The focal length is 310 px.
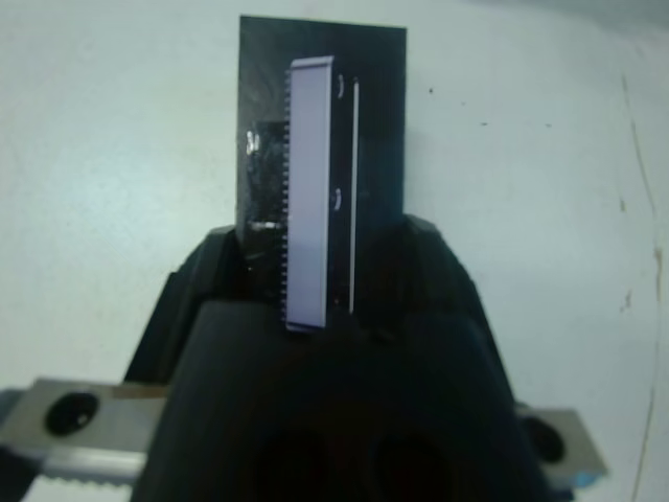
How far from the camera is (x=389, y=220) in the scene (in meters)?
0.100

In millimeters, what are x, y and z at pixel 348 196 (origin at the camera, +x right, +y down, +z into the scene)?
(10, -18, 96)

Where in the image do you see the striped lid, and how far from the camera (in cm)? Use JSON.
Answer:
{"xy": [310, 188], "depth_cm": 9.5}

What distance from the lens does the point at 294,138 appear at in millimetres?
96

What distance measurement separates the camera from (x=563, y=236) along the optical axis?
0.506 ft

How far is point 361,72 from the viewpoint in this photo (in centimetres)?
9.9

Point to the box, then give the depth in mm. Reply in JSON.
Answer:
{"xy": [378, 94], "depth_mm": 99}

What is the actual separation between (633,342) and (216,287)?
0.204m

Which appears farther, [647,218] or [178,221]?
[647,218]

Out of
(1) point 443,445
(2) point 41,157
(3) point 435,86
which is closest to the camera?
(1) point 443,445

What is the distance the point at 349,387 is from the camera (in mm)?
46

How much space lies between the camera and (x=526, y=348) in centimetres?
14.6

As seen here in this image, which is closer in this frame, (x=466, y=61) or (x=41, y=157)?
(x=41, y=157)

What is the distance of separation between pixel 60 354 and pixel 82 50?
0.138 metres

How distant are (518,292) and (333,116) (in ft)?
0.404

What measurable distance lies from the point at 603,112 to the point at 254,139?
193 millimetres

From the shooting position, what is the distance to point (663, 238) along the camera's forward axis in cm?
16.0

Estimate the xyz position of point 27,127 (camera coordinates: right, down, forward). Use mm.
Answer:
(-130, -57, 136)

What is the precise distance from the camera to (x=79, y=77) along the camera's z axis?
0.462 feet
